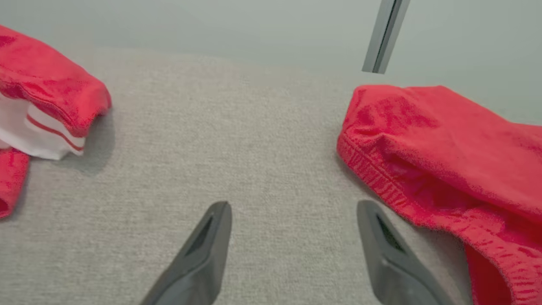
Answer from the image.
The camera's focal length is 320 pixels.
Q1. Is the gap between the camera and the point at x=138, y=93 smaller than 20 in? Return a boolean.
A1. true

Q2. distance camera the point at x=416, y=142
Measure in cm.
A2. About 19.3 cm from the camera.

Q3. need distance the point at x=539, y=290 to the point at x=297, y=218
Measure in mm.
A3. About 127 mm.

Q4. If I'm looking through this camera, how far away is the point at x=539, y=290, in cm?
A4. 12.9 cm.

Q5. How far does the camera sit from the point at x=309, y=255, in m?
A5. About 0.175 m.

